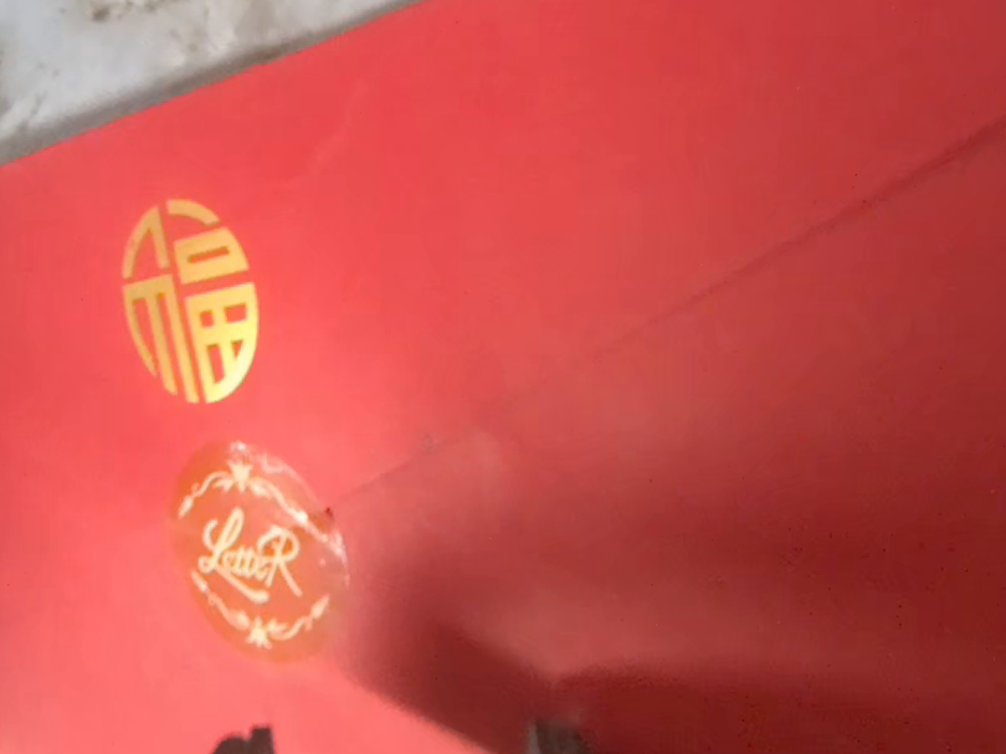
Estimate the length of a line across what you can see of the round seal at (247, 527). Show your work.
Physical span ≈ 2.9 cm
Opposite edges: (204, 453), (318, 651)
Apparent span = √((318 - 204)² + (651 - 453)²) = 228 px
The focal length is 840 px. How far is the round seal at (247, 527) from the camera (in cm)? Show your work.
Depth = focal length × physical span / apparent span = 840 × 2.9 / 228 = 10.7 cm
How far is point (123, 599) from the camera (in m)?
0.132
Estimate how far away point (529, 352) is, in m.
0.087
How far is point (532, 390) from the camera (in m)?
0.087
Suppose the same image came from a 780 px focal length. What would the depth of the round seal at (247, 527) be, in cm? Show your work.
Depth = focal length × physical span / apparent span = 780 × 2.9 / 228 = 9.9 cm
